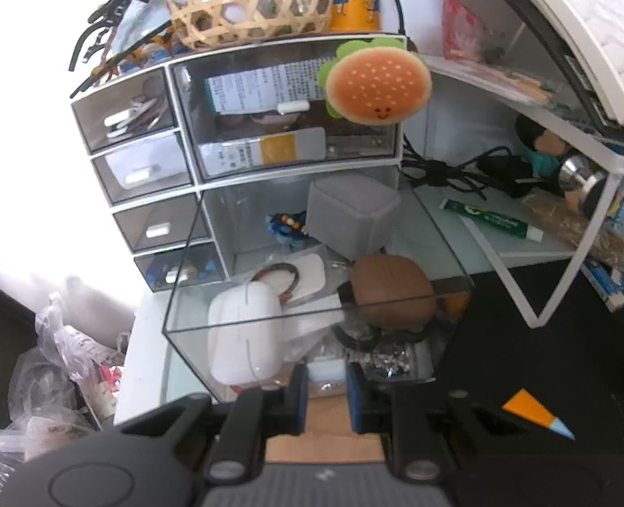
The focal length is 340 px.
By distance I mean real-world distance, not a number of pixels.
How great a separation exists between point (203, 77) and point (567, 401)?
1.061 ft

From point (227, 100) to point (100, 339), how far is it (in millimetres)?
549

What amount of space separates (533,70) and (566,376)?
0.869ft

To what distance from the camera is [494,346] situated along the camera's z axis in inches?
8.16

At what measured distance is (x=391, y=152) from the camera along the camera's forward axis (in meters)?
0.229

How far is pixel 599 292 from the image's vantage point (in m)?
0.225

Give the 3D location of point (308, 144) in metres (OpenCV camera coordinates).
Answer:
(-0.003, -0.075, 0.220)

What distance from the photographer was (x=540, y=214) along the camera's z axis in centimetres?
29.8

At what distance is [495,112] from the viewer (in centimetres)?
36.0

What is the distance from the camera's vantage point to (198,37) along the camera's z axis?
0.152 meters

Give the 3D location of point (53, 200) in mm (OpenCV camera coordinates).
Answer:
(-365, -87, 362)

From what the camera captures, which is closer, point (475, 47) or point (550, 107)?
point (550, 107)

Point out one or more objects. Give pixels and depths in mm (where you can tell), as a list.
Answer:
- brown case [390,290]
- grey box [353,215]: 208 mm
- burger toy [377,90]: 169 mm
- basket [247,7]
- clear drawer [184,335]
- white case [244,330]

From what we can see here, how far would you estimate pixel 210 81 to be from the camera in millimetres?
184

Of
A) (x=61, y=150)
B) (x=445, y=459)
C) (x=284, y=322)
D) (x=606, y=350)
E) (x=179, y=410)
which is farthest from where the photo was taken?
(x=61, y=150)

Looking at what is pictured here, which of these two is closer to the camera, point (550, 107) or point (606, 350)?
point (550, 107)

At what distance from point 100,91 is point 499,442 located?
261mm

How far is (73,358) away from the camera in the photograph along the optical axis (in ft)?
1.204
